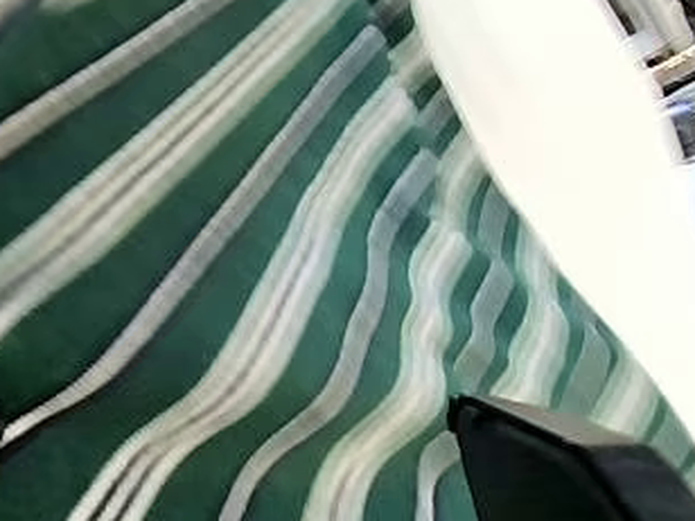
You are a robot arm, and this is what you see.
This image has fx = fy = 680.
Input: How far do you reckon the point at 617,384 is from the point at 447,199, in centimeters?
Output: 10.1 cm.
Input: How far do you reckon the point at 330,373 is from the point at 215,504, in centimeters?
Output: 3.8 cm.
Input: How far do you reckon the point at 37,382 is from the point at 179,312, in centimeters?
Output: 2.7 cm.
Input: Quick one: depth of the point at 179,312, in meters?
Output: 0.112 m.
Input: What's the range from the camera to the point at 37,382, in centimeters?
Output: 9.1 cm.
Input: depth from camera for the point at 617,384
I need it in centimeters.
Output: 25.9 cm.
